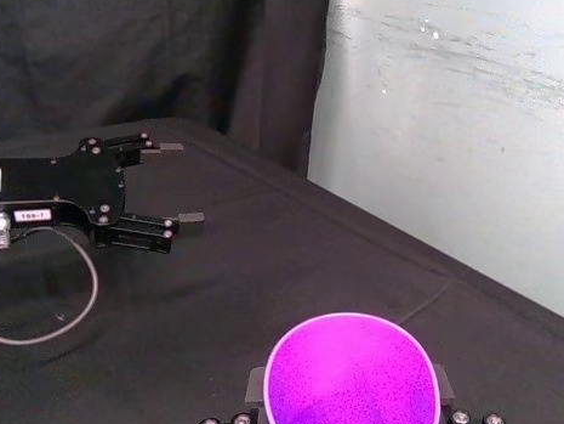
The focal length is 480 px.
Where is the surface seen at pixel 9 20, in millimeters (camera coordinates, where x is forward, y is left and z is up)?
(684, 370, 260)

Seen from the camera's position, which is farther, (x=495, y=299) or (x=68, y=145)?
(x=68, y=145)

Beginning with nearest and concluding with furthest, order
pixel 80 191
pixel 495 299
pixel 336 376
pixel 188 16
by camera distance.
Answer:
pixel 336 376, pixel 80 191, pixel 495 299, pixel 188 16

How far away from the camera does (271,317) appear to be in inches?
16.17

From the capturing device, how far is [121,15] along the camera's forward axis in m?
0.720

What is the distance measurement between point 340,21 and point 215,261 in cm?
60.5

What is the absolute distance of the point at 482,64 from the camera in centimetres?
69.7

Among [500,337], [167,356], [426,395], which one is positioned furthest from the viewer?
[500,337]

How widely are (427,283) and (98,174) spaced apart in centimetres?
31.4

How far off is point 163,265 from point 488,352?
1.007 ft

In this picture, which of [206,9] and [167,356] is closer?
[167,356]

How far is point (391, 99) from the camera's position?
84.5 centimetres

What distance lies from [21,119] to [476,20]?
2.267 feet

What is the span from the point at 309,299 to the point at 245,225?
0.144 m

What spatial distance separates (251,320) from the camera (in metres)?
0.408

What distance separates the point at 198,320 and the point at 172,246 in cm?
11.8

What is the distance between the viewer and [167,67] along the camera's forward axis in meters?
0.778

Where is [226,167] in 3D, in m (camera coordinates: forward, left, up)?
(0.685, 0.078, 0.063)

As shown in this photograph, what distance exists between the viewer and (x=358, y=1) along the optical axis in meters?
0.851

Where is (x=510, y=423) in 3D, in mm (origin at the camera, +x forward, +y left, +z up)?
(324, -163, -151)

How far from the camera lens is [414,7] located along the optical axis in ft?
2.509

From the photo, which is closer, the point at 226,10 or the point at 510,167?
the point at 510,167

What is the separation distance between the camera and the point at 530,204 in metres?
0.684
